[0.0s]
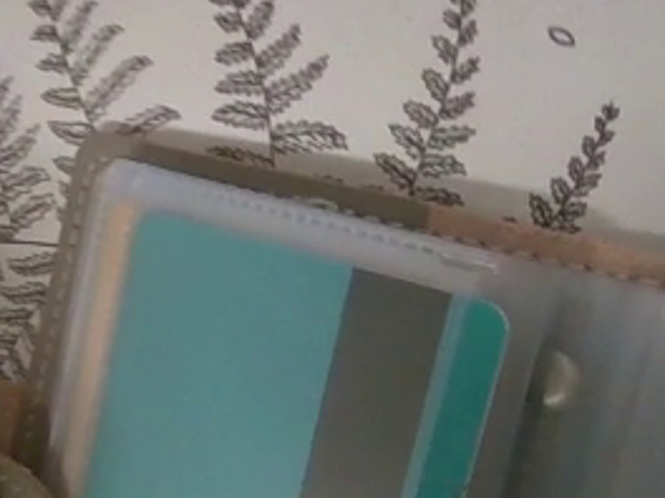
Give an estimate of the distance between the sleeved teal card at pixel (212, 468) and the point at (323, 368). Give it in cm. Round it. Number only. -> 2
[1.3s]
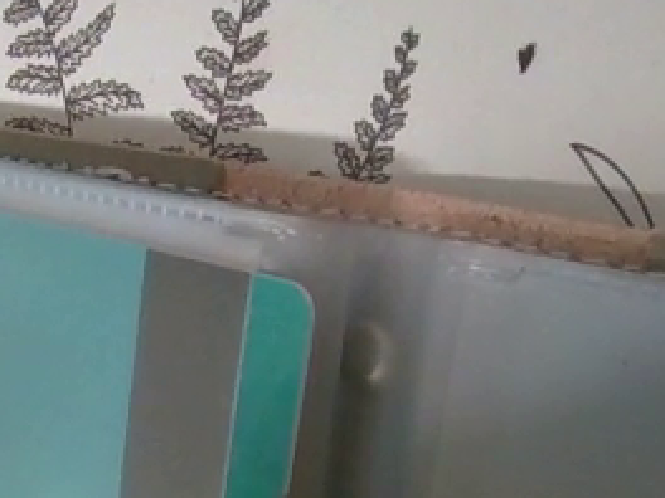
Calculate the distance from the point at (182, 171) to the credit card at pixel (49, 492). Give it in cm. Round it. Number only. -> 4
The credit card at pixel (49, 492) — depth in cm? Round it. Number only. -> 11
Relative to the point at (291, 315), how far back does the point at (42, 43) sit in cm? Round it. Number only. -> 3
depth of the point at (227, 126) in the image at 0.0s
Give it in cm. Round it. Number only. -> 14
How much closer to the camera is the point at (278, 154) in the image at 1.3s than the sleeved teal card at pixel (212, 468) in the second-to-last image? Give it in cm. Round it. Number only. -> 2
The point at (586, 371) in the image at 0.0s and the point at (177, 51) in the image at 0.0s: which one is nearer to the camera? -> point at (586, 371) in the image at 0.0s
